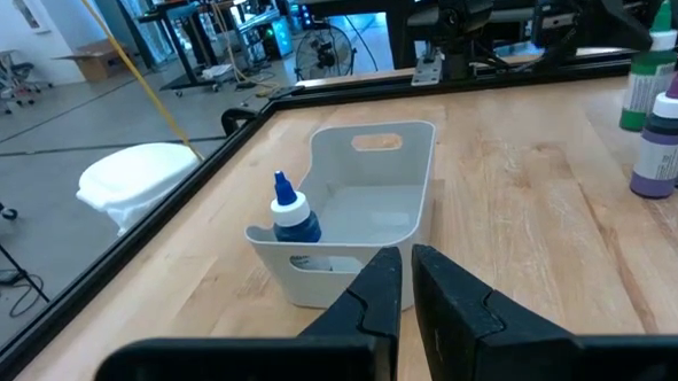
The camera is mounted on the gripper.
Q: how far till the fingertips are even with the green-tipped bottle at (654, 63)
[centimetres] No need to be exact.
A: 28 cm.
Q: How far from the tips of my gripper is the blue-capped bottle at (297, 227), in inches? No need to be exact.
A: 7 in.
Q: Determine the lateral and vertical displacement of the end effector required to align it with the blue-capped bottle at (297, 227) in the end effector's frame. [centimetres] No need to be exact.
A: 6 cm to the left; 7 cm down.
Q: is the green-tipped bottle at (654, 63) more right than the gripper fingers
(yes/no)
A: Yes.
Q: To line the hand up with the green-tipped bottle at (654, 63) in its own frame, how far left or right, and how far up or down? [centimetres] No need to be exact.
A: 26 cm to the right; 5 cm up.
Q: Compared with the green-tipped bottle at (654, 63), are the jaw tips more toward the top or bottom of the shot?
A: Bottom.
